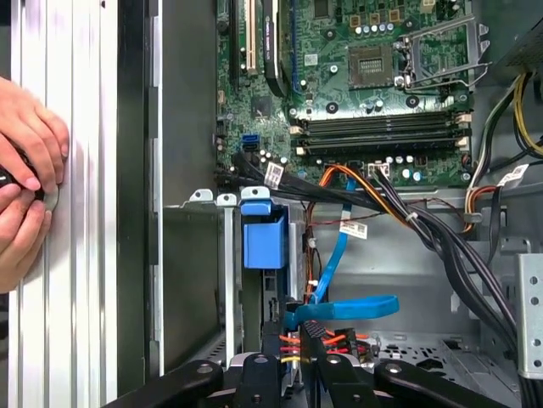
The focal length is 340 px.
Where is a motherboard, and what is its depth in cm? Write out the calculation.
Location: (357, 84)
Opposite edges: (217, 89), (470, 94)
Size in pixels = √((470 − 217)² + (94 − 89)²) = 253 px
True size ≈ 24.8 cm
Depth = focal length × true size / size in pixels = 340 × 24.8 / 253 = 33.3 cm
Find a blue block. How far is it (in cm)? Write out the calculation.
Location: (265, 240)
Opposite edges: (265, 223), (265, 269)
Size in pixels = 269 − 223 = 46 px
True size ≈ 2.6 cm
Depth = focal length × true size / size in pixels = 340 × 2.6 / 46 = 19.2 cm
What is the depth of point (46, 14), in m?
0.436
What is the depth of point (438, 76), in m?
0.305
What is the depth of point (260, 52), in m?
0.348
